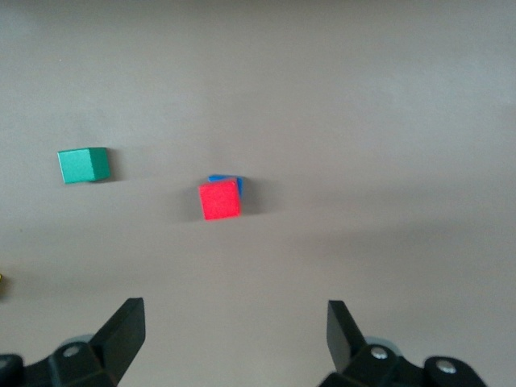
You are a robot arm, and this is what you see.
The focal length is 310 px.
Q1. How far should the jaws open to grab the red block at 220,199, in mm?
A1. Looks like 53 mm.

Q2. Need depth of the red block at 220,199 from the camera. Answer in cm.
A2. It's about 42.5 cm away.

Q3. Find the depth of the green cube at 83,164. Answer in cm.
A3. Estimated at 46.6 cm.

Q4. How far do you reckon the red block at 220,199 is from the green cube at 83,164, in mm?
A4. Straight line: 222 mm.

